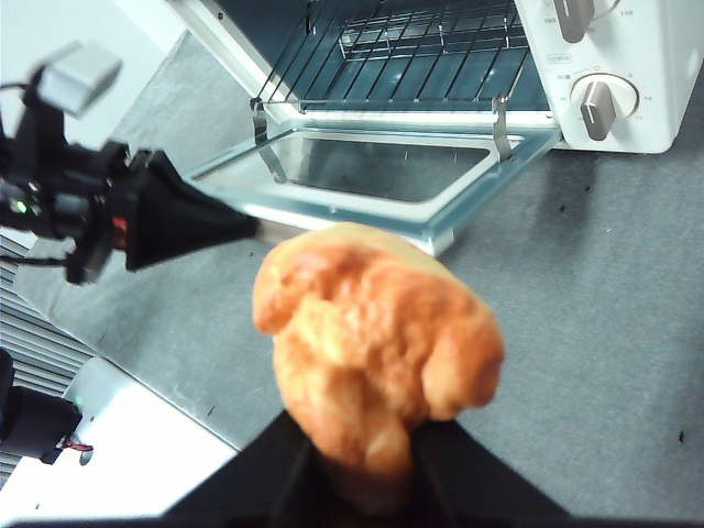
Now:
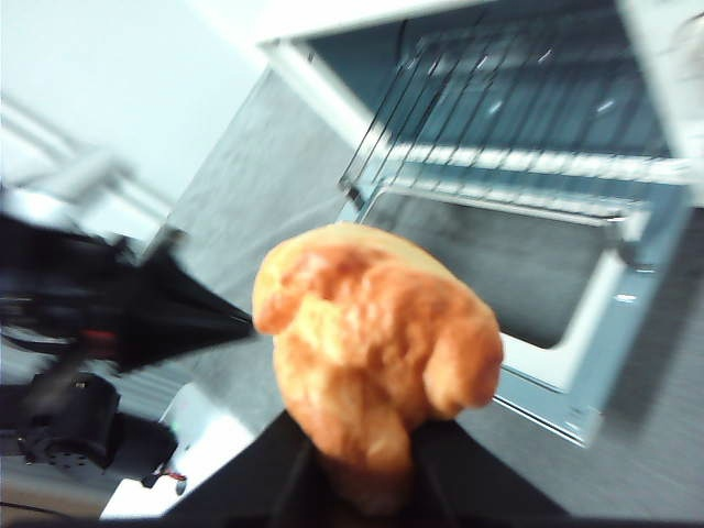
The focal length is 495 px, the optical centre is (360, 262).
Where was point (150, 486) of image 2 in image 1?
[51, 462]
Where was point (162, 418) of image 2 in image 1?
[64, 393]
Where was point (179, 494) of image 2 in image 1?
[84, 465]
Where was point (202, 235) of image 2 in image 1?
hidden
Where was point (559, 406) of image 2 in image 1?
hidden
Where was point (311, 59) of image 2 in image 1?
[221, 17]
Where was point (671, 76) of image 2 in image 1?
[536, 17]
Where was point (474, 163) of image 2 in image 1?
[380, 123]
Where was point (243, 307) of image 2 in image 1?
[153, 277]
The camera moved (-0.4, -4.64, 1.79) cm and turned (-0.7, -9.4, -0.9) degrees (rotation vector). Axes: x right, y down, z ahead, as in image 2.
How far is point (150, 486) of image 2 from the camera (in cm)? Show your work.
Same point in image 1: (51, 462)
Lens distortion: small
Corrected for the turn = (51, 462) rotated by (0.7, 9.4, 0.9) degrees = (153, 435)
Parallax in y = 435 - 486 = -51 px
Pixels from centre = 435 - 262 = 173 px
Depth = (focal length * move down - pixels from centre * move ahead) / parallax = (495 * (-4.64) - 173 * 1.79) / (-51) = (-2296.8 - 309.67) / (-51) = -2606.47 / (-51) = 51.1 cm
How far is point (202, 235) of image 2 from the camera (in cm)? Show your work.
Same point in image 1: hidden, so can't triangulate
Depth by eye ~ 74.1 cm
